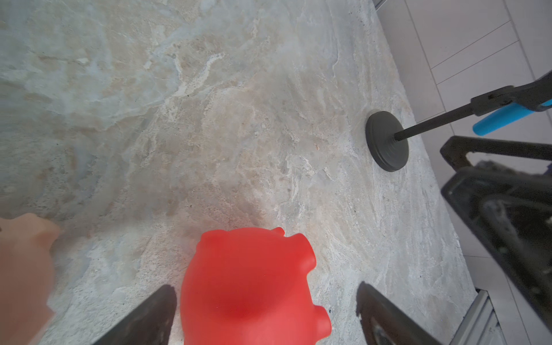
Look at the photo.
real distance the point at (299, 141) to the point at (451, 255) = 43 cm
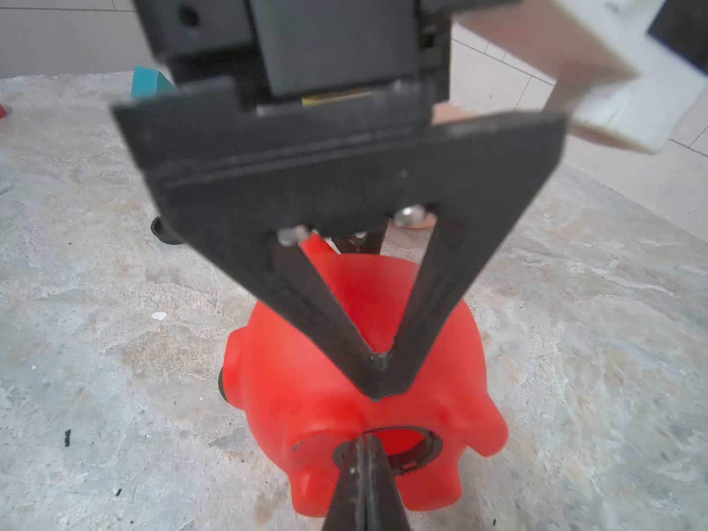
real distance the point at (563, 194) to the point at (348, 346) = 44 cm
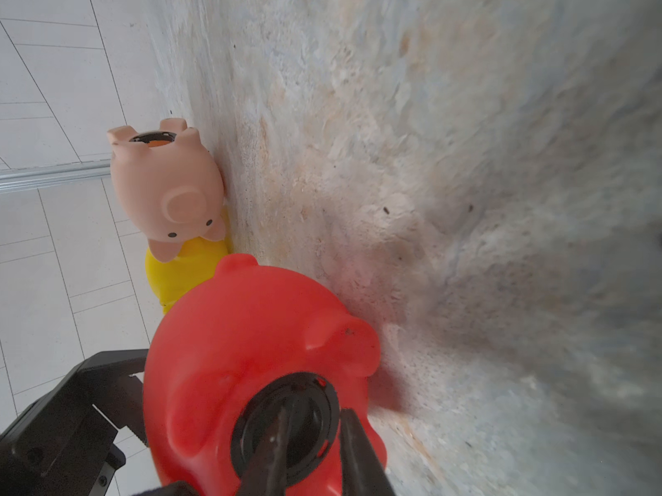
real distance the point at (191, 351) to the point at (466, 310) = 10 cm
